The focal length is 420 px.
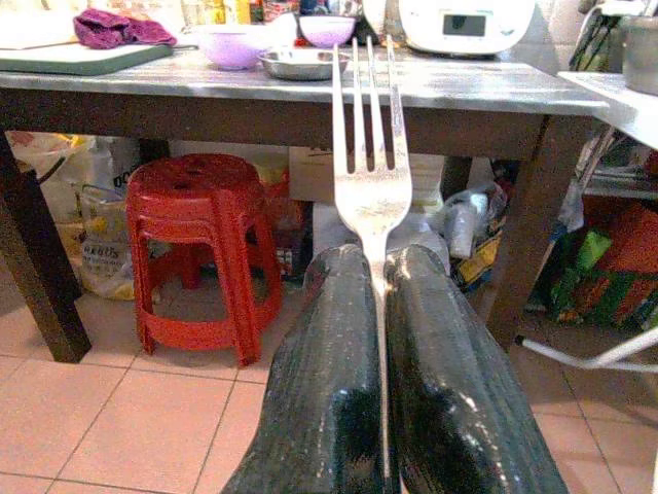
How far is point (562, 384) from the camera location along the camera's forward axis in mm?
1053

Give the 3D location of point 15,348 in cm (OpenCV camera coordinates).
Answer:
(-83.9, 28.5, 112.9)

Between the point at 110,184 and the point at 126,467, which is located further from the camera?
the point at 110,184

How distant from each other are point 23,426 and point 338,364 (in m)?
1.178

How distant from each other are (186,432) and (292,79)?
2.546 ft

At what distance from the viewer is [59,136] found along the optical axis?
1276 millimetres

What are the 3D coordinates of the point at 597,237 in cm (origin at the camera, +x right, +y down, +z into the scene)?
(65.4, -1.3, 100.8)

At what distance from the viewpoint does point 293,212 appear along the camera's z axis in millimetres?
1279

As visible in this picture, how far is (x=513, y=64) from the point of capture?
88.2cm

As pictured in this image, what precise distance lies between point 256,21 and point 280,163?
370 millimetres

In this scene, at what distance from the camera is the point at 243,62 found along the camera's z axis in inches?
28.45

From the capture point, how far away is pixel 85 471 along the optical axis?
0.859m

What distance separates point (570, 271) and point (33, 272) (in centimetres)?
127.9

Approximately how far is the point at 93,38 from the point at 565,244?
45.88 inches

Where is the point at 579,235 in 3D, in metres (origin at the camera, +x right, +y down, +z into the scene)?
(0.646, -0.019, 1.069)

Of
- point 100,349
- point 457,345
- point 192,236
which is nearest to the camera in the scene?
point 457,345

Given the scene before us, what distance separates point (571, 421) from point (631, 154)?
66.1 cm

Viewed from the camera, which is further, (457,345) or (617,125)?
(617,125)

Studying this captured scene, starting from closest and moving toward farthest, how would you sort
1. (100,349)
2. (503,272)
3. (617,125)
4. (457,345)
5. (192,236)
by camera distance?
(457,345) → (617,125) → (503,272) → (192,236) → (100,349)

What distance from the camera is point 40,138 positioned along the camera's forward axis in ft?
4.137

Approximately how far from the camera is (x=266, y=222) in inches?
44.30

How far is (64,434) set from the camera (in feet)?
3.021
